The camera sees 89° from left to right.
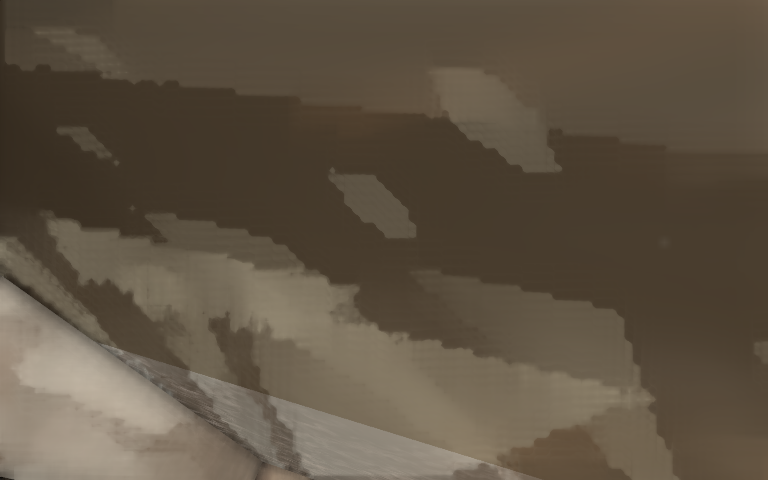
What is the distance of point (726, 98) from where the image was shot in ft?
0.304

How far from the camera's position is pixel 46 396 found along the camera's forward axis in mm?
474

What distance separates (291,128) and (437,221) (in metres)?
0.065

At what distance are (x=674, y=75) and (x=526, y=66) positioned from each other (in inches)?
1.32

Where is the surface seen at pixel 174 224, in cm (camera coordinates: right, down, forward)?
(-11.6, -0.9, 21.6)

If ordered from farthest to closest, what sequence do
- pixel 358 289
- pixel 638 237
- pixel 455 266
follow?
pixel 358 289
pixel 455 266
pixel 638 237

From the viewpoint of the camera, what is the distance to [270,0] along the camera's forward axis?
106 mm

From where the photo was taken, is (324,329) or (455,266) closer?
(455,266)

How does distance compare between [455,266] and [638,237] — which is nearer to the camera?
[638,237]

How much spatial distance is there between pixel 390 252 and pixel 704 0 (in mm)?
129

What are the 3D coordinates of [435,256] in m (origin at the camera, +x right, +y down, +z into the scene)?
(0.023, 0.007, 0.171)

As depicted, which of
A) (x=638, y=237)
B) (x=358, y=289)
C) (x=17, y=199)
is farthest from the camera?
(x=17, y=199)

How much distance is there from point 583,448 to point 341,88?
1.040ft

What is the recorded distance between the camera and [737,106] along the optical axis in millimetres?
93

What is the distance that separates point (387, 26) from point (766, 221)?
0.400 ft

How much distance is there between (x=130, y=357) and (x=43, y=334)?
10.6cm

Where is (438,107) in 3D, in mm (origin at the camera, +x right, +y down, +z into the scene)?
(16, -39, 116)

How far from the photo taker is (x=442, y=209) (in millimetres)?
148

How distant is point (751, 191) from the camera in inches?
4.25

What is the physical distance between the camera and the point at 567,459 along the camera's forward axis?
327 millimetres

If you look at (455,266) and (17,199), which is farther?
(17,199)

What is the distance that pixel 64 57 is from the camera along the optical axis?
144mm

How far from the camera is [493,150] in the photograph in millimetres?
122
